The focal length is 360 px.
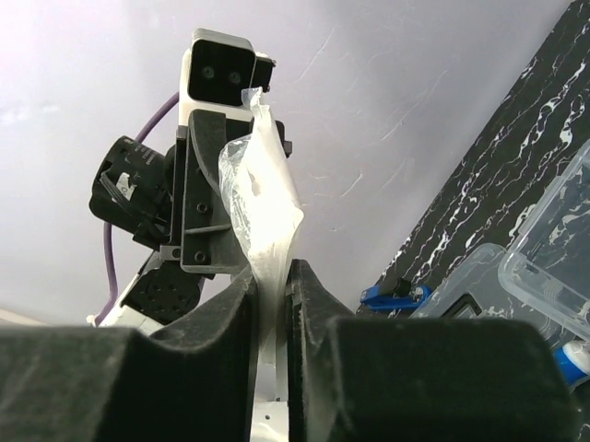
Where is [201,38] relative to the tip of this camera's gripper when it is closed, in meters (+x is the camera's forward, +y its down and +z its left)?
(0.081, -0.136, 0.052)

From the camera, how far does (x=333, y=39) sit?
1.988ft

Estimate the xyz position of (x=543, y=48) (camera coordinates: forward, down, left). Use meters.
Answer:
(0.611, -0.300, -0.422)

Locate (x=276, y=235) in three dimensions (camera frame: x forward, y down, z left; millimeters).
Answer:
(124, 4, 7)

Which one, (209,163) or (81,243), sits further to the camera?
(81,243)

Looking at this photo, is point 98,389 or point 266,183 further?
point 266,183

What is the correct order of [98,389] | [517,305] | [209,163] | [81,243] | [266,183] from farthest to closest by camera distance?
[81,243], [517,305], [209,163], [266,183], [98,389]

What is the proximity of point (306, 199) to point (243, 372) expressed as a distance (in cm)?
62.7

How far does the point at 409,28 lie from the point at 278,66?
0.765 ft

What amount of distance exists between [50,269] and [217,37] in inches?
25.78

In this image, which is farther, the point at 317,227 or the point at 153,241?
the point at 317,227

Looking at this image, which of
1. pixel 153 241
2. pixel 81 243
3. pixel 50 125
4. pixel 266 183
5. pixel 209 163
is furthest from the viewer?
pixel 81 243

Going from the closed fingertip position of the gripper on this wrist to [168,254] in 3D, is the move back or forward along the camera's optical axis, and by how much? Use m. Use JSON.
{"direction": "forward", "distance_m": 0.074}

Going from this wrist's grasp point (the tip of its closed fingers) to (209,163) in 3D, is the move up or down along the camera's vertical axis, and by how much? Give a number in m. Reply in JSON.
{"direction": "up", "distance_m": 0.051}

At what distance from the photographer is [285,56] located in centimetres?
60.7

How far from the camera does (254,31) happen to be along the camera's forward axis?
58.9cm

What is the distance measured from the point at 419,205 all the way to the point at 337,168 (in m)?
0.181

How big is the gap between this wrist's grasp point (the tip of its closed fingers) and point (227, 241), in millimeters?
56

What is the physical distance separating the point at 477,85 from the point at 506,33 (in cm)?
9.4

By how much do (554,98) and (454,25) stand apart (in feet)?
0.687

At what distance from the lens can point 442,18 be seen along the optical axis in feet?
2.014

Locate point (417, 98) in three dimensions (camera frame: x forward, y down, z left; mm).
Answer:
(655, -229, -220)

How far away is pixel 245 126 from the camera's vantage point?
0.792 feet

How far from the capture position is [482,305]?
1.581ft

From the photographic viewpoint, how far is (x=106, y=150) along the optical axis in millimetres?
627

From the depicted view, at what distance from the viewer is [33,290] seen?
703 millimetres

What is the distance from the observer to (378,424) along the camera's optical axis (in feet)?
0.093
